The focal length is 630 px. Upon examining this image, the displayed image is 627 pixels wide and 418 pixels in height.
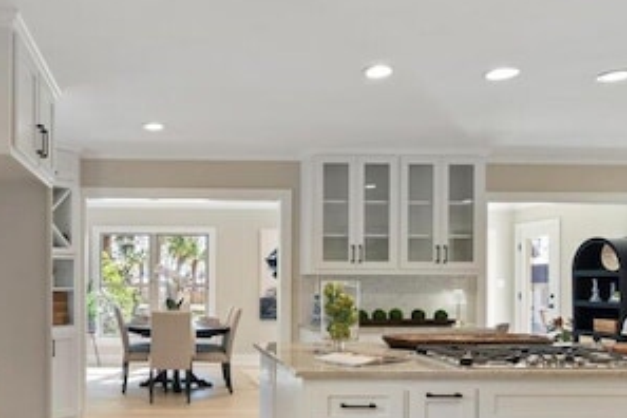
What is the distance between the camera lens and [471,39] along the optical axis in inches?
127

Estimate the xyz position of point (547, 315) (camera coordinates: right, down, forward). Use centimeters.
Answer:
(298, 147, 910)

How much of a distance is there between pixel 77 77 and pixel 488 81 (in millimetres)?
2289

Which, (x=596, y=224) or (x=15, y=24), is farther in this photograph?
(x=596, y=224)

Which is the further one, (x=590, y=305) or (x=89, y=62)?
(x=590, y=305)

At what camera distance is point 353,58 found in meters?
3.39

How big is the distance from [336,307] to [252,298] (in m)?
6.20

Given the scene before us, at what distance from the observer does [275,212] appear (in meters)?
9.44

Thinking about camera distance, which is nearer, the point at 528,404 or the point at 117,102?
the point at 528,404

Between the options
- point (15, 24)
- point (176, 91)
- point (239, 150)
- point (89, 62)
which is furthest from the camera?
point (239, 150)

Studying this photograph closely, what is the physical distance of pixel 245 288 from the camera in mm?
9441

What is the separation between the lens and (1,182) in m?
3.28

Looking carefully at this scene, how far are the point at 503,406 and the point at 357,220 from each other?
280 cm

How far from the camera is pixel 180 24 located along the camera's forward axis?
279 cm

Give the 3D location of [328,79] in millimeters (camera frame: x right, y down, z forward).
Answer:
(44, -704, 3699)

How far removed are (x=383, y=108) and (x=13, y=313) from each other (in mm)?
2683

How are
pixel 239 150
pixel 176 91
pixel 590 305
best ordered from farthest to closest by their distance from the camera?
pixel 590 305 → pixel 239 150 → pixel 176 91

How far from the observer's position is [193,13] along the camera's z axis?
8.85 ft

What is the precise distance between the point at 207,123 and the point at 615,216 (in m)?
5.33

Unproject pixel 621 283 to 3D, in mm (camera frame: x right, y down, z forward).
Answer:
(2923, 791, 6960)

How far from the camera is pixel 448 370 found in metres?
2.90

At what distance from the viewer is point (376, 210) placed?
222 inches

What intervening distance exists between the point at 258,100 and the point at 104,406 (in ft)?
11.6
